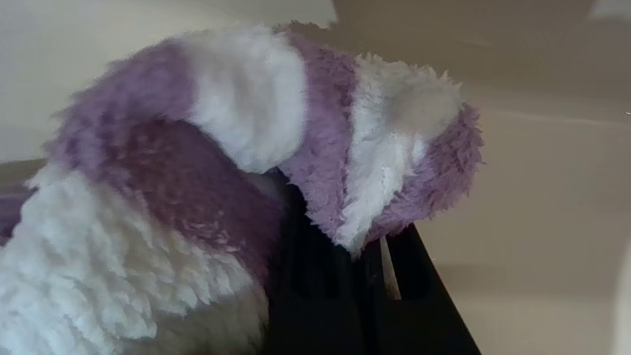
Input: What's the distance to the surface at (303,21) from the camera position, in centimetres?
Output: 14.6
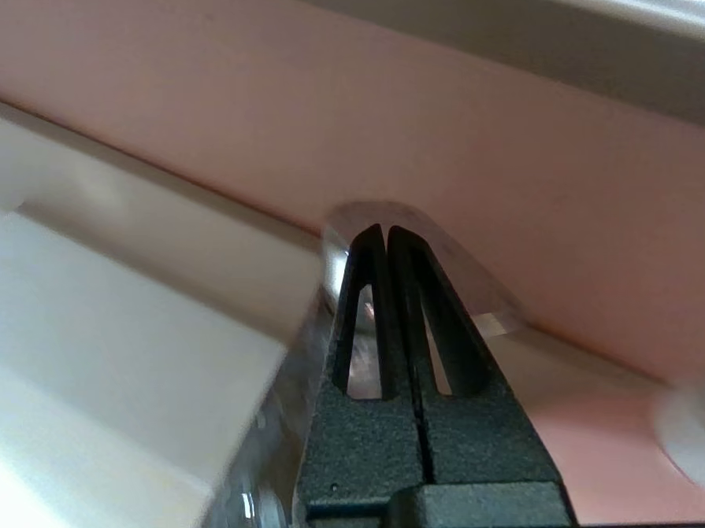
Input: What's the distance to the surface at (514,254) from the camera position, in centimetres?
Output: 23.0
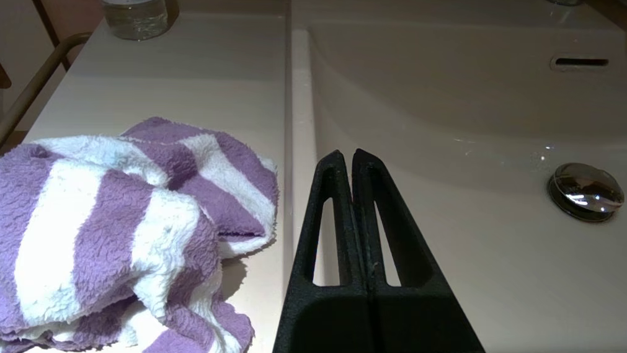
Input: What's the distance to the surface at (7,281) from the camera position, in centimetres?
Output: 17.5
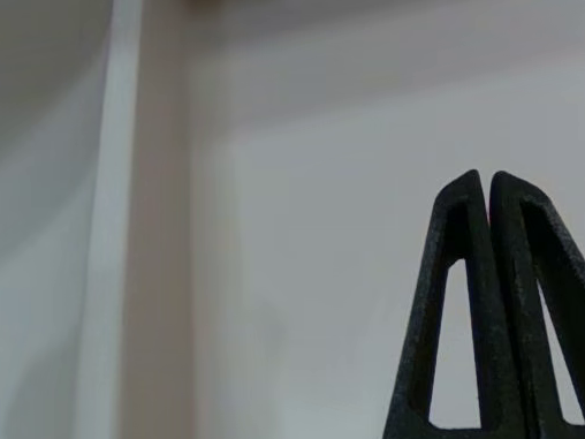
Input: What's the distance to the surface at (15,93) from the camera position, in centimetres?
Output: 46.9
